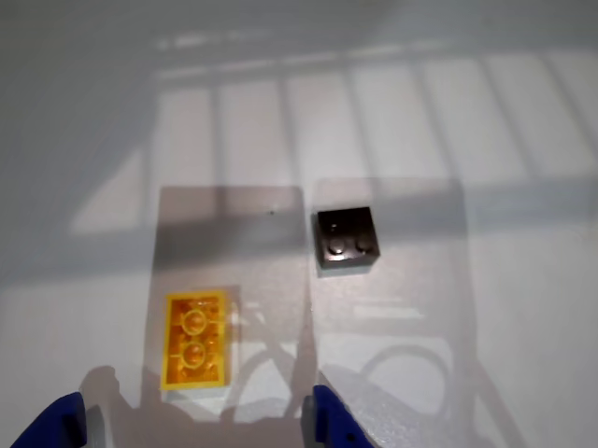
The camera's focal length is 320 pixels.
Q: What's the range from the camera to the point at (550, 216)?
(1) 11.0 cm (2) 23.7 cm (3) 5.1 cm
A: 1
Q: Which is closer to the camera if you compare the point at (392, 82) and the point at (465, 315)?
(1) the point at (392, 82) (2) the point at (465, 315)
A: 2
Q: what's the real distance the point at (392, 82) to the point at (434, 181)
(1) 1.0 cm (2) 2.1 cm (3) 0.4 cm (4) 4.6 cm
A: 4
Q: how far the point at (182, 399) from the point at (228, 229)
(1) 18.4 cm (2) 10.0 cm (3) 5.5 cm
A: 3
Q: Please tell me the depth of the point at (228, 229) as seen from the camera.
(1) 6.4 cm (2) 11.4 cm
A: 2
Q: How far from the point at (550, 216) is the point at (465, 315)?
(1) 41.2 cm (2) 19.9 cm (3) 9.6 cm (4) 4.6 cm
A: 4
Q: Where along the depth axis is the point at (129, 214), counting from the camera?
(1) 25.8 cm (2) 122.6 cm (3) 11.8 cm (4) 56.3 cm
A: 3
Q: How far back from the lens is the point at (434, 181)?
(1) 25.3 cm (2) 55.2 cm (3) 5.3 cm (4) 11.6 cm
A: 4
